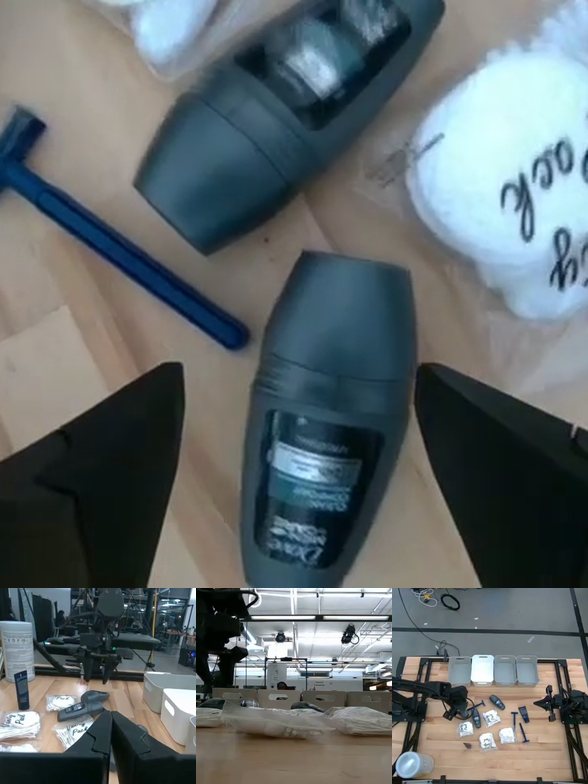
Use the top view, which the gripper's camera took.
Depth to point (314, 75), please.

Point (314, 75) sits about 149 mm away.

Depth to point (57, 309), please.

Point (57, 309) sits about 184 mm away.

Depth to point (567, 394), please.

Point (567, 394) sits about 178 mm away.

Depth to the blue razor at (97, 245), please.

The blue razor at (97, 245) sits about 173 mm away.

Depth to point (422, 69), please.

Point (422, 69) sits about 181 mm away.

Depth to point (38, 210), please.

Point (38, 210) sits about 172 mm away.

